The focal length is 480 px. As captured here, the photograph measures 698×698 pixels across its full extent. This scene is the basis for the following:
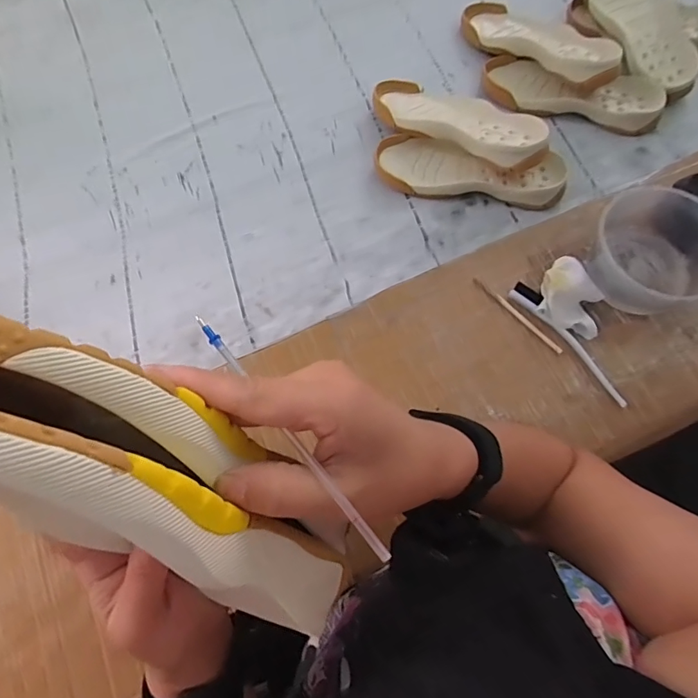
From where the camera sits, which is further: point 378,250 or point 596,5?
point 596,5

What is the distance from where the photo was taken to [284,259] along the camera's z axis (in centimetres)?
60.9

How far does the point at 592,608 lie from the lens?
0.831 ft

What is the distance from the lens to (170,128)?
0.682m

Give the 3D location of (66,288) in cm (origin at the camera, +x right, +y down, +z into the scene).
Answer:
(-35.2, -7.5, 59.5)

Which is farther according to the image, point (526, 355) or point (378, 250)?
point (378, 250)

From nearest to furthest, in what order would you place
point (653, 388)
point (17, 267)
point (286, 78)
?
point (653, 388), point (17, 267), point (286, 78)

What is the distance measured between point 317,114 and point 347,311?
33.9 centimetres

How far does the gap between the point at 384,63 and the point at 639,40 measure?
376mm

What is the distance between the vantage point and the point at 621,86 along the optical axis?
68.5cm

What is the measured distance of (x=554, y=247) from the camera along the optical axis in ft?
1.898

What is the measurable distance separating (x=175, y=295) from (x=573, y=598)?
0.514 metres

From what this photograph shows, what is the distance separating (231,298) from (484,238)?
0.336m

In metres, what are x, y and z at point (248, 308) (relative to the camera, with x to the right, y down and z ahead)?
(-0.123, -0.049, 0.582)

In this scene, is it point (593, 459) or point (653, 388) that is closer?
point (593, 459)

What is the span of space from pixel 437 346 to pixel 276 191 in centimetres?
31.0

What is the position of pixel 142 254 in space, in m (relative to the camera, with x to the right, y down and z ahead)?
(-0.266, -0.121, 0.615)

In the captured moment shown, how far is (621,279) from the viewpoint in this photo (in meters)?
0.494

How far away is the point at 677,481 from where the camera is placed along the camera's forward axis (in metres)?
1.083

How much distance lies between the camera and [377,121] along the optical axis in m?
0.683

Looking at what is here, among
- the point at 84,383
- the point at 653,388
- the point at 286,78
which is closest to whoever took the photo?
the point at 84,383

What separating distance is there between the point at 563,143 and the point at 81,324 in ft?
2.256

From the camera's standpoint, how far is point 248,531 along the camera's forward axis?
190mm
